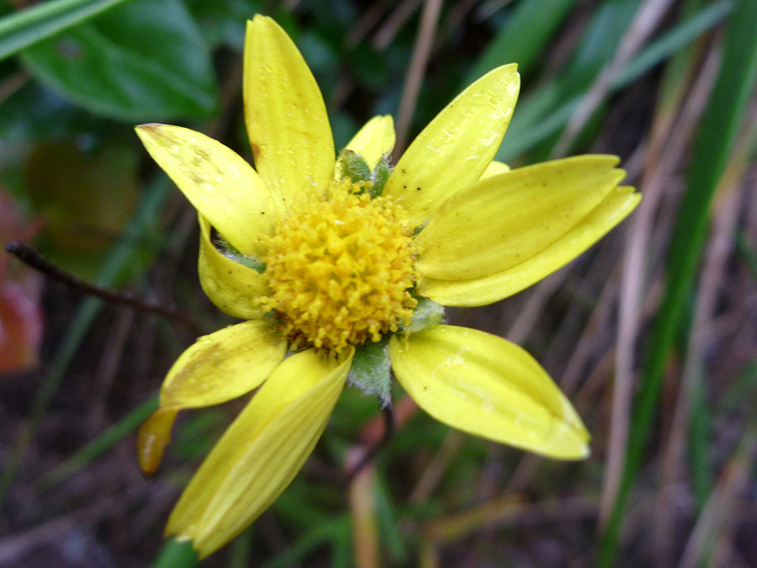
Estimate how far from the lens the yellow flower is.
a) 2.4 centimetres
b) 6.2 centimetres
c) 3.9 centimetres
b
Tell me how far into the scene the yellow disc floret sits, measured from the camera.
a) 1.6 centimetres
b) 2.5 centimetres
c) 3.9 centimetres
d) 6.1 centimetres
d
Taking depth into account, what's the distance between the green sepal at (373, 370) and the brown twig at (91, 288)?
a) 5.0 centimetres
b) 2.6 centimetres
b
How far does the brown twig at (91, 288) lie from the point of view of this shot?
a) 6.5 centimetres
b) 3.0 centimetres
a
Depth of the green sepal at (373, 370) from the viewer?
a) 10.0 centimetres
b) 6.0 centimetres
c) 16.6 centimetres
b
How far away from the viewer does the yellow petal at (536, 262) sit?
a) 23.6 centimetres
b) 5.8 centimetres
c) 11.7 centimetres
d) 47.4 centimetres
b
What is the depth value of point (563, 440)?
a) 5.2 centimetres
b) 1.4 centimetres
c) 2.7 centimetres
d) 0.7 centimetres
a
